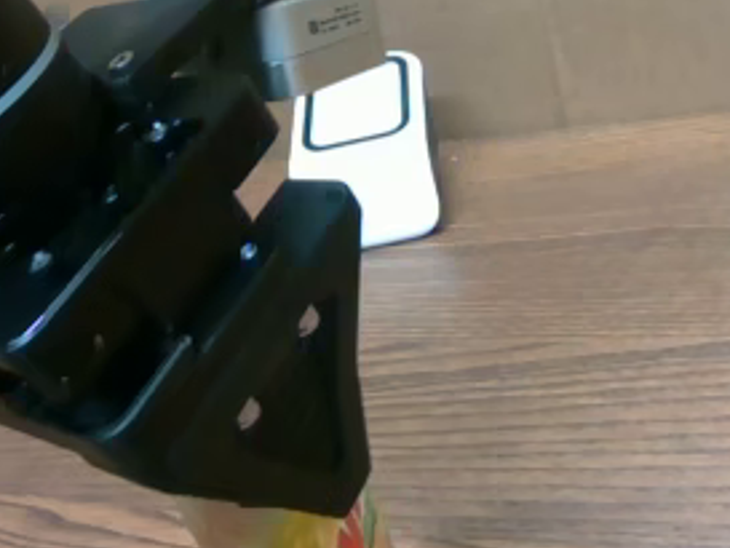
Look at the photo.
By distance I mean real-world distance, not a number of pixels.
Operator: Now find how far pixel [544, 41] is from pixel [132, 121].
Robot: roughly 19.2 inches
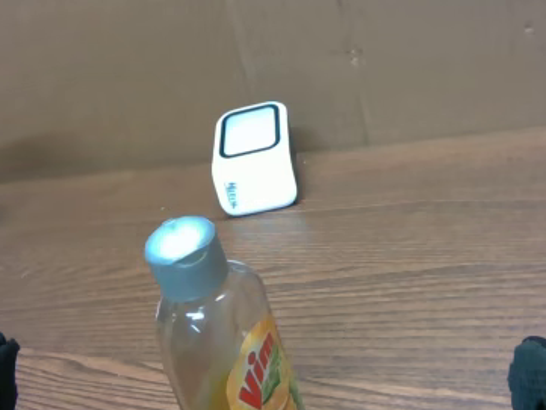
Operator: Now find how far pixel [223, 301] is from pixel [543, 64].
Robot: roughly 19.3 inches
